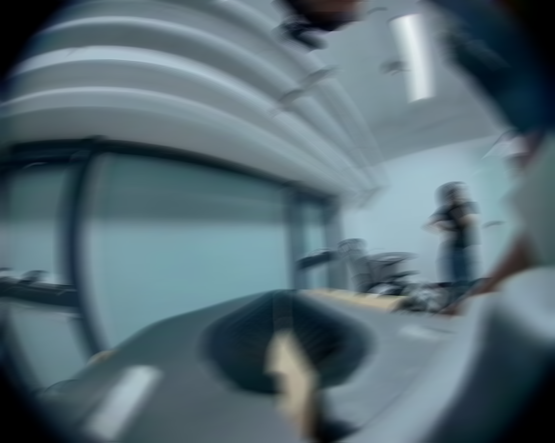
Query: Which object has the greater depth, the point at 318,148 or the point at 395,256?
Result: the point at 395,256
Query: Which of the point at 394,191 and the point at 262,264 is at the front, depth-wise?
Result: the point at 262,264
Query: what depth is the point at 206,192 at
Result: 0.892 m
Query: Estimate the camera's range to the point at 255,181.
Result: 1.202 m
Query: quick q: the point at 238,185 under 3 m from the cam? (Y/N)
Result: Y
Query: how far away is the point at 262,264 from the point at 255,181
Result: 0.745 m
